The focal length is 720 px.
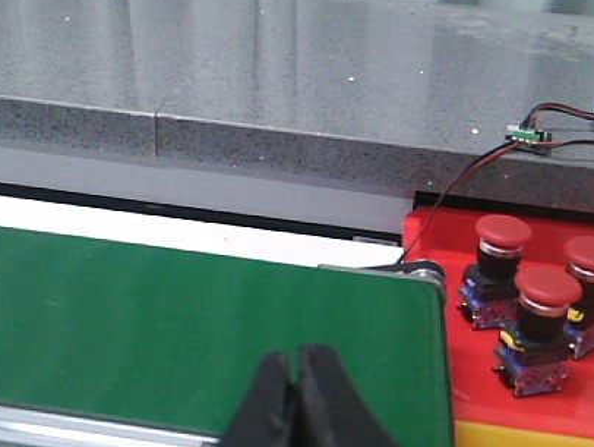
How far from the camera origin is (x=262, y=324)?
390 millimetres

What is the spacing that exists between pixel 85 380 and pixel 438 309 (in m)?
0.20

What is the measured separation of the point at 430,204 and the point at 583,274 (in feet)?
0.52

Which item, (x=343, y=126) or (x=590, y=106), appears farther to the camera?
(x=590, y=106)

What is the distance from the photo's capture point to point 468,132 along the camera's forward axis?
1.966ft

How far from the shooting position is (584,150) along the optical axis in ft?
1.89

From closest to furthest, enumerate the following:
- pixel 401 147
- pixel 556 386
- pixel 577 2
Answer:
pixel 556 386 < pixel 401 147 < pixel 577 2

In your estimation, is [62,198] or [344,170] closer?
[344,170]

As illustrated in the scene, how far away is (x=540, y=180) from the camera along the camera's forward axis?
0.56 metres

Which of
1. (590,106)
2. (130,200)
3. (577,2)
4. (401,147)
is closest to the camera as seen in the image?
(401,147)

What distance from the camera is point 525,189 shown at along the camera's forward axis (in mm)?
566

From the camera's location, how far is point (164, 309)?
394 mm

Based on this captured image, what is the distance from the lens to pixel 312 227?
0.63 m

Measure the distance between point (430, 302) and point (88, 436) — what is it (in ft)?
0.66

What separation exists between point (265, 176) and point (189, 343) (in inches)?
9.95

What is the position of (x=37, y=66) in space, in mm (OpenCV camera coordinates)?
(-240, -145, 664)

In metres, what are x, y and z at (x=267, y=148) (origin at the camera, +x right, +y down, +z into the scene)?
(-0.024, -0.061, 0.582)

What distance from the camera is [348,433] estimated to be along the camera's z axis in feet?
0.28

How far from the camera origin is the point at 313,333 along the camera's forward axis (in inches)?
15.20

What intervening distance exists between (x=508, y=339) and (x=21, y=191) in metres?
0.44

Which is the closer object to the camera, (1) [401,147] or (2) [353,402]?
(2) [353,402]

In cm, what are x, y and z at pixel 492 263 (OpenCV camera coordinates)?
(13.2, 2.7, 49.0)

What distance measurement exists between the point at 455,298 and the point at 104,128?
0.31 metres
